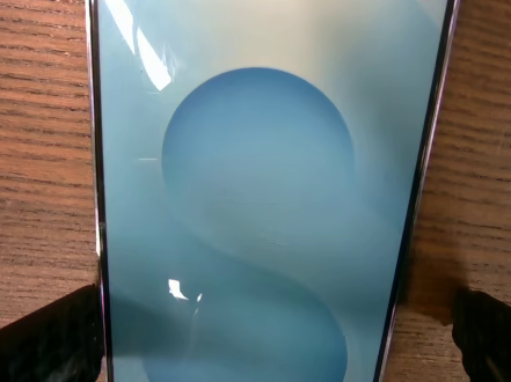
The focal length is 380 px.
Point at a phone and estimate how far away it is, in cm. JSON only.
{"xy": [268, 67], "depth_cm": 8.0}
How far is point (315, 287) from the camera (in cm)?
9.4
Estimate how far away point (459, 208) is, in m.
0.092
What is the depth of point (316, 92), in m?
0.081
